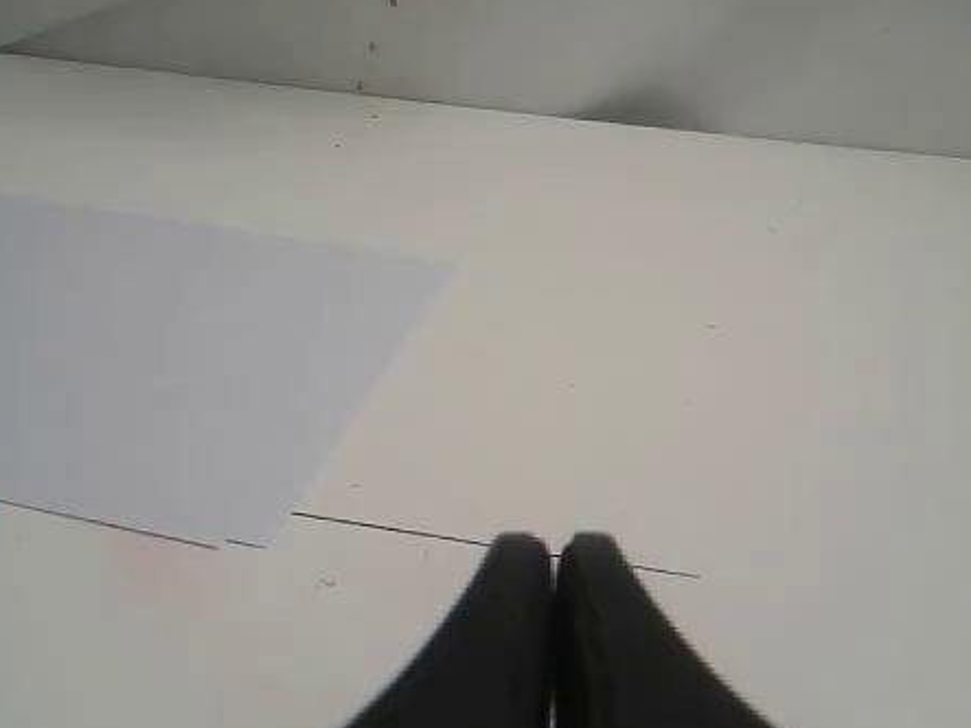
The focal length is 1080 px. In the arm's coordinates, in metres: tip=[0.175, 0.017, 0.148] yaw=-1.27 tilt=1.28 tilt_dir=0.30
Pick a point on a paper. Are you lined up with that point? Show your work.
Paper: at (101, 358)
Spot straight below the gripper: below the picture
Offset right in the picture: about -0.180 m
Offset up in the picture: about 0.298 m
Picture right, in the arm's axes = (cos(yaw), sin(yaw)) = (cos(-1.27), sin(-1.27)) = (0.296, -0.955)
Picture up, in the arm's axes = (-sin(yaw), cos(yaw)) = (0.955, 0.296)
Move = offset right * picture right + offset up * picture up = -0.180 * (0.296, -0.955) + 0.298 * (0.955, 0.296) = (0.231, 0.260) m
Goal = tip + move = (0.175, 0.017) + (0.231, 0.260) = (0.406, 0.277) m
Length of the move = sqrt(0.231^2 + 0.260^2) = 0.348 m
Lined up (within 0.02 m)? 0.348 >= 0.02, so no
